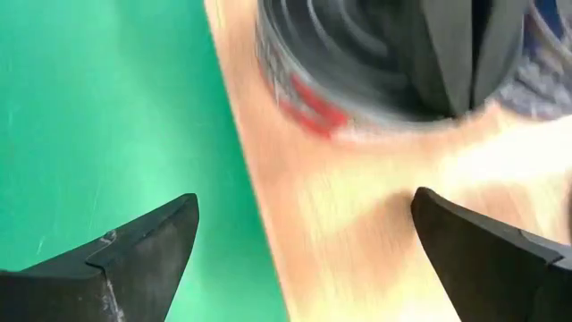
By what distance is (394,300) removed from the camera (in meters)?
0.108

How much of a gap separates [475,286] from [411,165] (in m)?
0.050

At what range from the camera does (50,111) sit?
227 mm

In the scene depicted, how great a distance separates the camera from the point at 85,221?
21.8 centimetres

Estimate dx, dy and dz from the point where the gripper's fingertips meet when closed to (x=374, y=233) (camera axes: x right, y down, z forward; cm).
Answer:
(2.3, 0.9, 0.2)

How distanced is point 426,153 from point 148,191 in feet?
0.656

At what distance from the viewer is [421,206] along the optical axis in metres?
0.102

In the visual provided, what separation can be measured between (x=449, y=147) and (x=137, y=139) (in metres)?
0.219

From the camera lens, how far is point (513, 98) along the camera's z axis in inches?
4.56

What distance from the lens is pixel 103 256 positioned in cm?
6.1

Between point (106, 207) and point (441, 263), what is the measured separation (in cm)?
22.7

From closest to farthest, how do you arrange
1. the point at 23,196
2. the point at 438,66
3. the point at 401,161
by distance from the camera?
1. the point at 438,66
2. the point at 401,161
3. the point at 23,196

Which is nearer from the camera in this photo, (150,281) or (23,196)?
(150,281)

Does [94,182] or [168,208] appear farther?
[94,182]

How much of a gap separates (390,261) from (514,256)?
0.157 ft

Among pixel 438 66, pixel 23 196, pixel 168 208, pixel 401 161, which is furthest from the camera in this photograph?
pixel 23 196

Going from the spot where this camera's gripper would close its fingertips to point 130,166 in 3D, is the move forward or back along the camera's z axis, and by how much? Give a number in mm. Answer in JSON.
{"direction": "forward", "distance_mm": 119}

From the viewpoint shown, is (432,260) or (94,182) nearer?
(432,260)

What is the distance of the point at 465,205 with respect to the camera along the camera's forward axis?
0.113 metres

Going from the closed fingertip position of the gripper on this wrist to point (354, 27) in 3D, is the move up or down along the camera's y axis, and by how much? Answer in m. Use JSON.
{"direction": "up", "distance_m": 0.054}

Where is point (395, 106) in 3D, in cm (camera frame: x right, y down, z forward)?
(2.9, -1.4, 7.6)

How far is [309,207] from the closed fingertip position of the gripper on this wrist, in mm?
4

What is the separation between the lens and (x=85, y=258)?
60 millimetres

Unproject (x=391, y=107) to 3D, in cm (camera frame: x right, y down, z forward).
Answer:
(2.8, -1.4, 7.6)

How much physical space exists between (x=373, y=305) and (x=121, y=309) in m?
0.084

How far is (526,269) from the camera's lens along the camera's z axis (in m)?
0.063

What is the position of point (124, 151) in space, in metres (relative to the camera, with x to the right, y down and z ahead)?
(-0.128, -0.008, 0.230)
